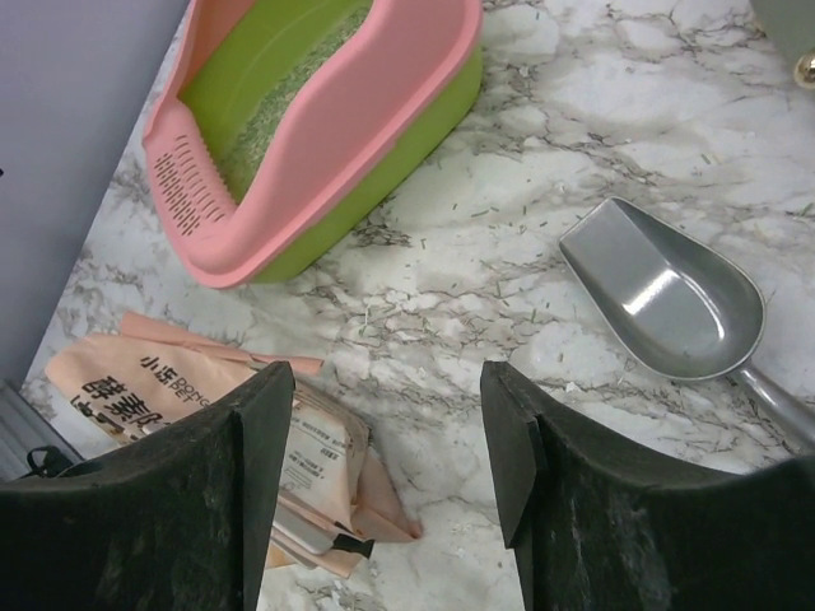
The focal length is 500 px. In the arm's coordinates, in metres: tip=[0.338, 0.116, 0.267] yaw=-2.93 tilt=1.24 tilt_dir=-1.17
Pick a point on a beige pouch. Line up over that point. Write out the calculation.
Beige pouch: pixel (143, 378)
Where the gripper would land: (563, 426)
Gap right in the picture: about -0.273 m
Gap up in the picture: about 0.036 m
Picture right, in the arm's axes = (cos(yaw), sin(yaw)) = (cos(-2.93), sin(-2.93)) = (-0.978, -0.210)
Picture up, in the arm's axes = (-sin(yaw), cos(yaw)) = (0.210, -0.978)
Move = gap right * picture right + gap up * picture up = -0.273 * (-0.978, -0.210) + 0.036 * (0.210, -0.978) = (0.275, 0.022) m
Target = tip + move = (0.338, 0.116) + (0.275, 0.022) = (0.613, 0.138) m
Distance to move = sqrt(0.275^2 + 0.022^2) = 0.276 m
Already lined up (within 0.02 m)? 0.276 >= 0.02, so no
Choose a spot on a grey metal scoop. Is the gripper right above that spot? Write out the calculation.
Grey metal scoop: pixel (683, 308)
Where the gripper would land: (563, 426)
Gap right in the picture: about 0.089 m
Gap up in the picture: about 0.074 m
Picture right, in the arm's axes = (cos(yaw), sin(yaw)) = (cos(-2.93), sin(-2.93)) = (-0.978, -0.210)
Picture up, in the arm's axes = (-sin(yaw), cos(yaw)) = (0.210, -0.978)
Move = gap right * picture right + gap up * picture up = 0.089 * (-0.978, -0.210) + 0.074 * (0.210, -0.978) = (-0.072, -0.091) m
Target = tip + move = (0.338, 0.116) + (-0.072, -0.091) = (0.266, 0.025) m
Distance to move = sqrt((-0.072)^2 + (-0.091)^2) = 0.116 m
Lined up (within 0.02 m)? 0.116 >= 0.02, so no
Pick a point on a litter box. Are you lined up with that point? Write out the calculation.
Litter box: pixel (301, 107)
Where the gripper would land: (563, 426)
Gap right in the picture: about -0.134 m
Gap up in the picture: about 0.221 m
Picture right, in the arm's axes = (cos(yaw), sin(yaw)) = (cos(-2.93), sin(-2.93)) = (-0.978, -0.210)
Picture up, in the arm's axes = (-sin(yaw), cos(yaw)) = (0.210, -0.978)
Move = gap right * picture right + gap up * picture up = -0.134 * (-0.978, -0.210) + 0.221 * (0.210, -0.978) = (0.177, -0.188) m
Target = tip + move = (0.338, 0.116) + (0.177, -0.188) = (0.515, -0.072) m
Distance to move = sqrt(0.177^2 + (-0.188)^2) = 0.258 m
Lined up (within 0.02 m)? 0.258 >= 0.02, so no
